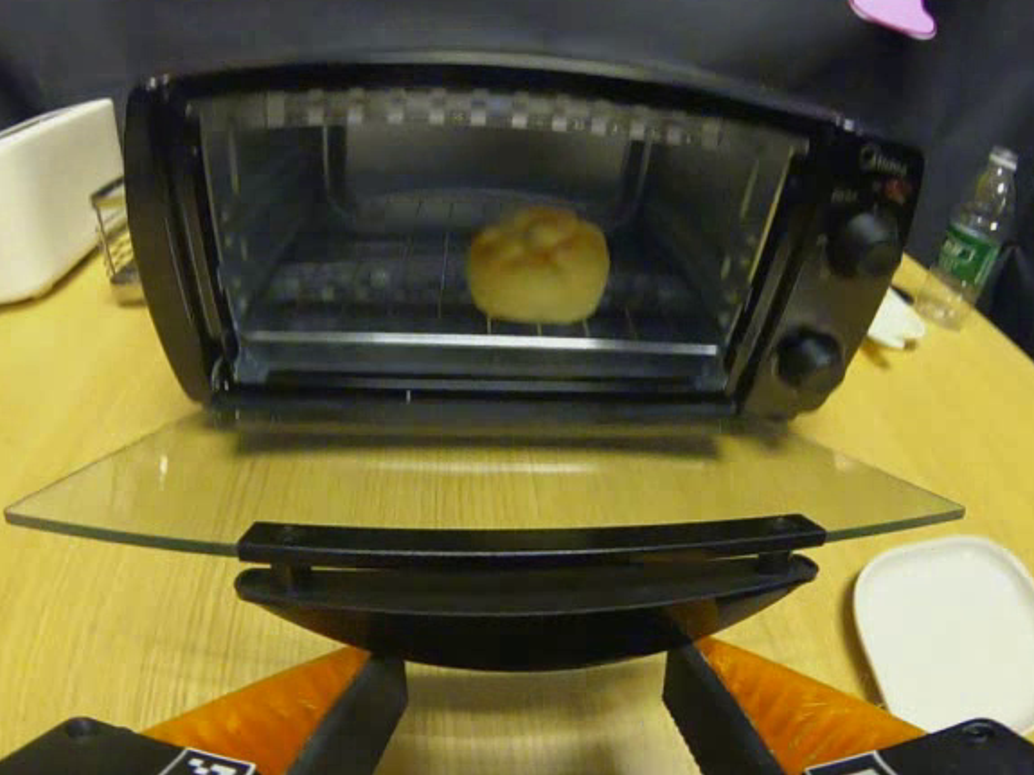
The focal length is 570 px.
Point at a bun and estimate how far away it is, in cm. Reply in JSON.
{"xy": [536, 267], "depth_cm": 26.7}
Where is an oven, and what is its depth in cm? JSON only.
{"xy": [249, 150], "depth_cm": 22.1}
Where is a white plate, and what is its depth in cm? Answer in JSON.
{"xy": [953, 617], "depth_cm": 21.3}
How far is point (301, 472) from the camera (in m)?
0.252
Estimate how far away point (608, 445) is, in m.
0.290
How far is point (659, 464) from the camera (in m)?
0.283
